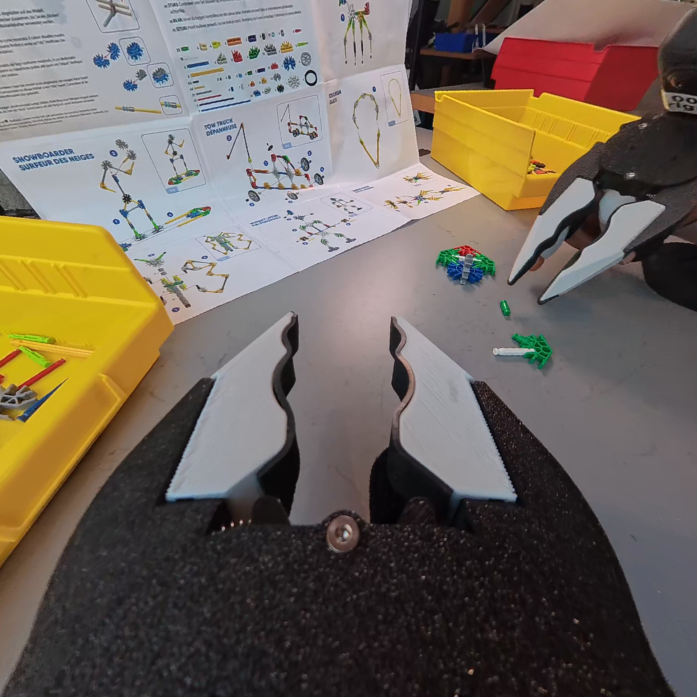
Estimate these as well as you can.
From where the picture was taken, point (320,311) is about 283mm away.
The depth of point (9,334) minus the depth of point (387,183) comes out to -260mm.
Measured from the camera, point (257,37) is 327mm away.
